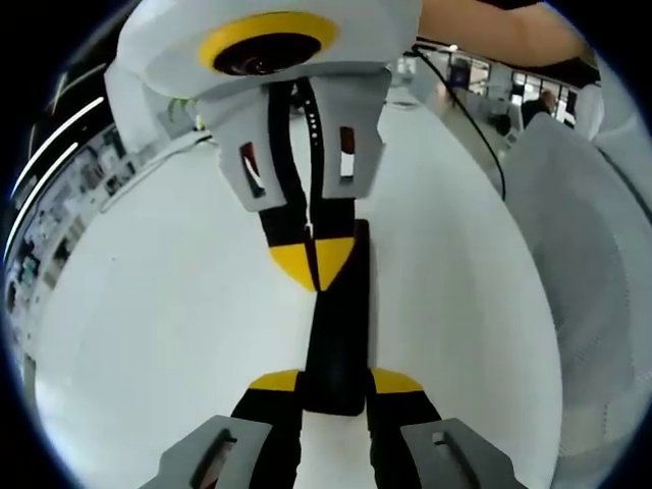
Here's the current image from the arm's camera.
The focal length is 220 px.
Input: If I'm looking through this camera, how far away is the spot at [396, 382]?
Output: About 3.3 inches
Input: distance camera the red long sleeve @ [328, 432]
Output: This photo doesn't show any red long sleeve.
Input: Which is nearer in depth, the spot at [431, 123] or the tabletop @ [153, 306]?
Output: The tabletop @ [153, 306]
